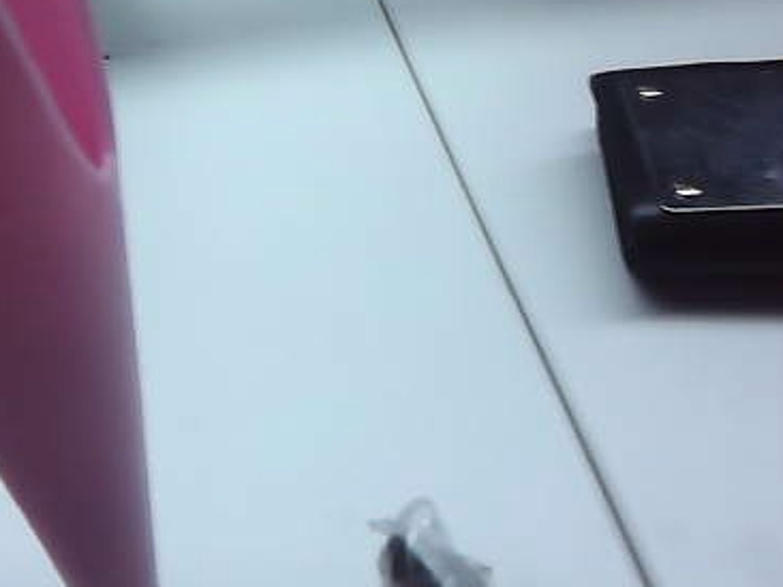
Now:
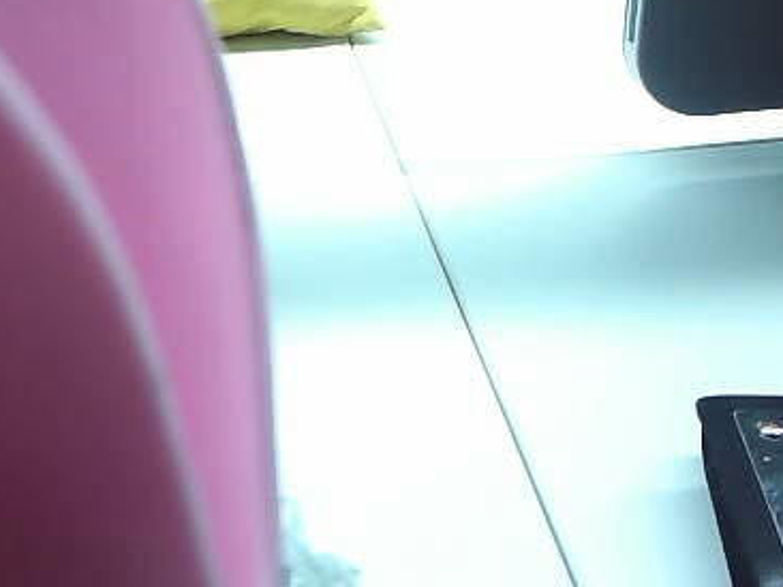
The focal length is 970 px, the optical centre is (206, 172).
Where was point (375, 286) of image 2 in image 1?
[317, 19]
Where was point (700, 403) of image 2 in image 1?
[593, 80]
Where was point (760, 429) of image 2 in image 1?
[641, 93]
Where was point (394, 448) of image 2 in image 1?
[335, 147]
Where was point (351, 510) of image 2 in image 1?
[299, 197]
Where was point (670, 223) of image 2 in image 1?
out of view
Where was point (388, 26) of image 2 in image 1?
out of view
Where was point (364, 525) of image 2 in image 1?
[310, 207]
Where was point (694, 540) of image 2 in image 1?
[585, 191]
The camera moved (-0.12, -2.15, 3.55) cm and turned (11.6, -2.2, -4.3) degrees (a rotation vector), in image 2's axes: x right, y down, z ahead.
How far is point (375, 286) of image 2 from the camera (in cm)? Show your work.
Same point in image 1: (317, 19)
Lens distortion: small
With the camera's turn undone = (317, 19) rotated by (-11.6, 2.2, 4.3) degrees = (357, 226)
Disparity in y = 226 - 286 = -60 px
Pixels from centre = 226 - 172 = 54 px
Depth = (focal length * move down - pixels from centre * move ahead) / disparity = (970 * (-2.15) - 54 * 3.55) / (-60) = (-2085.5 - 191.7) / (-60) = -2277.2 / (-60) = 38.0 cm
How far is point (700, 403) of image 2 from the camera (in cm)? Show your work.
Same point in image 1: (593, 80)
Lens distortion: small
With the camera's turn undone = (593, 80) rotated by (-11.6, 2.2, 4.3) degrees = (637, 308)
Disparity in y = 308 - 403 = -95 px
Pixels from centre = 308 - 172 = 136 px
Depth = (focal length * move down - pixels from centre * move ahead) / disparity = (970 * (-2.15) - 136 * 3.55) / (-95) = (-2085.5 - 482.8) / (-95) = -2568.3 / (-95) = 27.0 cm
